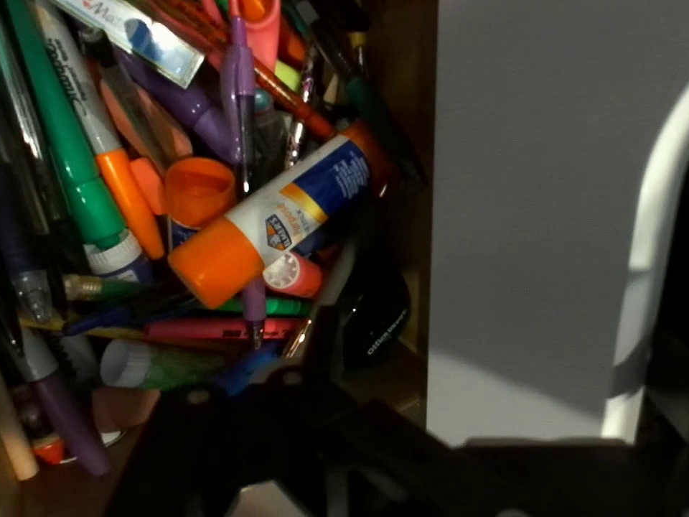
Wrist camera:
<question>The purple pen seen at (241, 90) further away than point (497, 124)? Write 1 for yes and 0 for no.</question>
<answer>1</answer>
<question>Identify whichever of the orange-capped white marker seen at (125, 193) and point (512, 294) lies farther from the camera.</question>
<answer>The orange-capped white marker seen at (125, 193) lies farther out.</answer>
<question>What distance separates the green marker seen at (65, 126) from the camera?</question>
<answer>Looks like 21.5 centimeters.</answer>
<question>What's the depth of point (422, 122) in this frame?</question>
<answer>Close to 22.0 centimeters.</answer>
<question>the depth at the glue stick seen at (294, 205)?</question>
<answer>Roughly 21.0 centimeters from the viewpoint.</answer>
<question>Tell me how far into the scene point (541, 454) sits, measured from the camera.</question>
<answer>Roughly 9.0 centimeters from the viewpoint.</answer>
